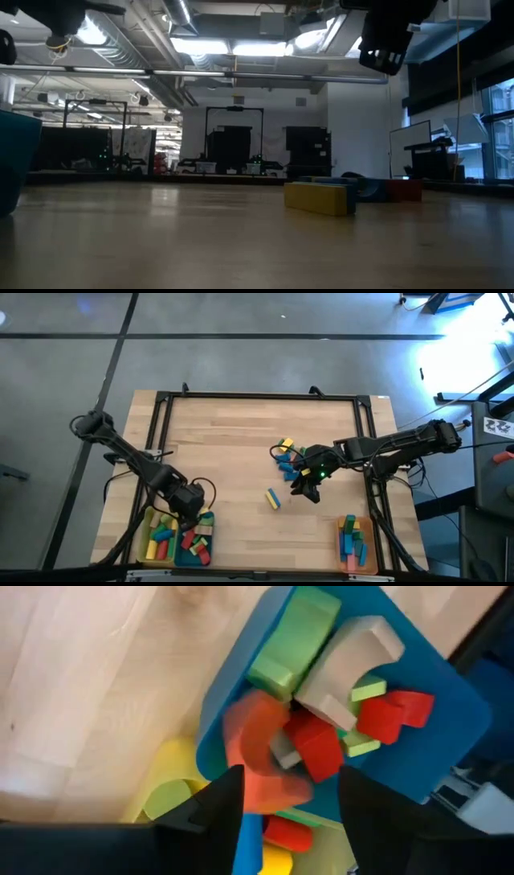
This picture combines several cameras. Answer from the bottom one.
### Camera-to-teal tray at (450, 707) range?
199 mm from the camera.

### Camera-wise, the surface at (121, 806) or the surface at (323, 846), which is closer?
I'd say the surface at (121, 806).

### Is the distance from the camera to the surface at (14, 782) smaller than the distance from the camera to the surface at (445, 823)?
no

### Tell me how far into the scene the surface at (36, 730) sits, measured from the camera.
169 mm, roughly.

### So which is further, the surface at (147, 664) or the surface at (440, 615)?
My answer is the surface at (440, 615).

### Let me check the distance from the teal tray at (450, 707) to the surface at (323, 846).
approx 166 mm

